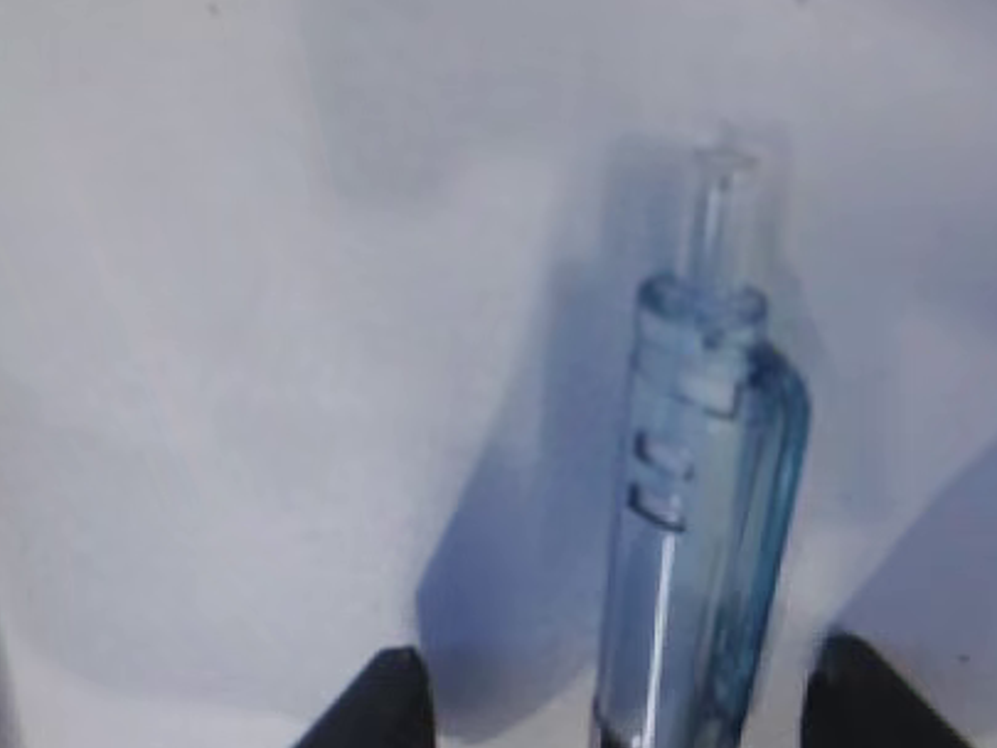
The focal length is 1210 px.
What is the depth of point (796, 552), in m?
0.11
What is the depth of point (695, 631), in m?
0.11
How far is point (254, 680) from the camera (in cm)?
12.7
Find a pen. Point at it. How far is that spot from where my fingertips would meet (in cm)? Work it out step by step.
Where the fingertips would meet: pixel (608, 678), depth ≈ 12.1 cm
Pen: pixel (717, 404), depth ≈ 9.8 cm
Ahead = object depth - fingertip depth = 9.8 - 12.1 = -2.3 cm
Right of the fingertips ≈ 0.9 cm
Down from the fingertips ≈ -2.7 cm
Total distance = √(ahead² + right² + down²) = √((-2.3)² + 0.9² + (-2.7)²) = 3.7 cm
